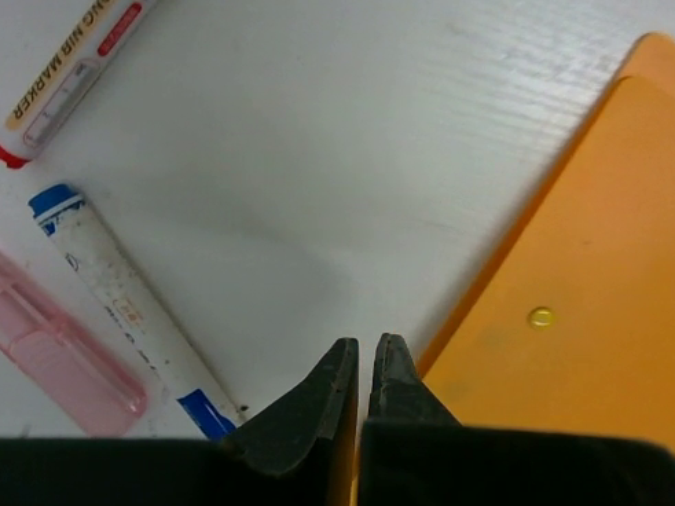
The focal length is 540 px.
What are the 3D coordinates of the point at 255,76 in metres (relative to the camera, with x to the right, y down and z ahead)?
(-0.024, -0.052, 0.166)

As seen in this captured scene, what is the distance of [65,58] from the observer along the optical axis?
0.533ft

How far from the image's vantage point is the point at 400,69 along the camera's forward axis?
0.526ft

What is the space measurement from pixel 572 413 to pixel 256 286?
0.404 feet

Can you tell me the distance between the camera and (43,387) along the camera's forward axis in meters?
0.199

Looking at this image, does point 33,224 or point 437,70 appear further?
point 33,224

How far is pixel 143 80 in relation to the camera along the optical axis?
17.1 centimetres

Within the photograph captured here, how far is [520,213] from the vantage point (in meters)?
0.169

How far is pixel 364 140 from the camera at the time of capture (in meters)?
0.168

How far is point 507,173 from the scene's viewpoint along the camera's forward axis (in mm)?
166

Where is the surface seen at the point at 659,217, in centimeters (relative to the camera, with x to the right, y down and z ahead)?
(10.1, -1.1, 16.2)

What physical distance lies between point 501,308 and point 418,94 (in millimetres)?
75

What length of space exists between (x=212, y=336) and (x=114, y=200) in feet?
0.186

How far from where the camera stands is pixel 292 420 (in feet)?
0.302

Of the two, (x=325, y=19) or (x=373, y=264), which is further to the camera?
(x=373, y=264)

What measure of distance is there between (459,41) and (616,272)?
0.088 m

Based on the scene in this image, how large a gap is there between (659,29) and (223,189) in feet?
0.451

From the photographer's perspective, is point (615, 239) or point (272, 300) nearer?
point (615, 239)

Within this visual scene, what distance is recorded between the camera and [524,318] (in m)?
0.178

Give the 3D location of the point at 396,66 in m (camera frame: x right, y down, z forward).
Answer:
(0.018, -0.054, 0.160)
